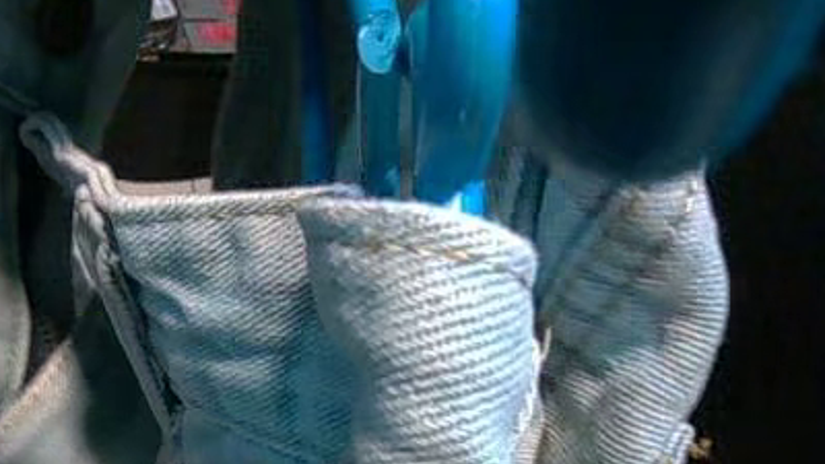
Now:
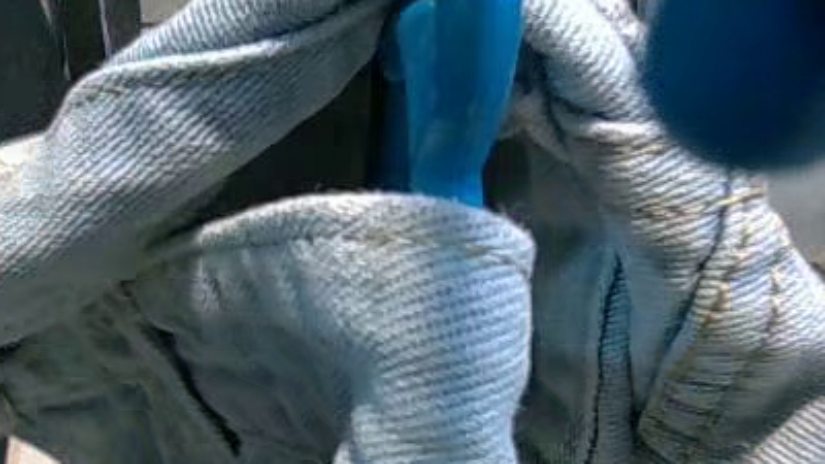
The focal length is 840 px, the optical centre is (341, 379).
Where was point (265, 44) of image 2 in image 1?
out of view
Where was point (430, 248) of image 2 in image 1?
moved
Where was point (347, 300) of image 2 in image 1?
moved
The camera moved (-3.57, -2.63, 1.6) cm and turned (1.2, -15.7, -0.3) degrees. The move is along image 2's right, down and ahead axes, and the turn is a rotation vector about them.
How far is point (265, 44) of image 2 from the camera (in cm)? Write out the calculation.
In image 1: out of view, so can't triangulate
Estimated depth ≈ 7.7 cm
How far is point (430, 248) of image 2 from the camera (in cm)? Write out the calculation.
In image 1: it moved, so can't triangulate
Estimated depth ≈ 6.4 cm
